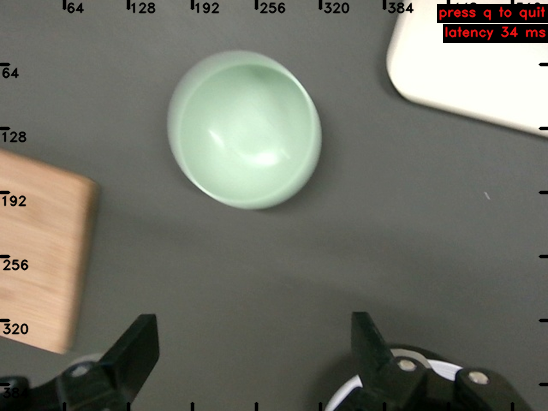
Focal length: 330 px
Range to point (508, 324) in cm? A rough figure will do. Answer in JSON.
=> {"result_cm": 39}
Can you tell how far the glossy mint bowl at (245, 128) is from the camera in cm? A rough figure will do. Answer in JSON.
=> {"result_cm": 35}
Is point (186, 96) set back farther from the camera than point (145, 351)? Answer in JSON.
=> {"result": true}
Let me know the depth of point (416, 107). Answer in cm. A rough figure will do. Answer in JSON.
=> {"result_cm": 34}
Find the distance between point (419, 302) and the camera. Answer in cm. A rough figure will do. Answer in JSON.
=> {"result_cm": 39}
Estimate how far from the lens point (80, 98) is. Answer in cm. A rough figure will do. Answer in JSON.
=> {"result_cm": 36}
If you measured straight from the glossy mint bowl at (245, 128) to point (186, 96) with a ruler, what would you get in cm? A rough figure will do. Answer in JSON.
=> {"result_cm": 7}
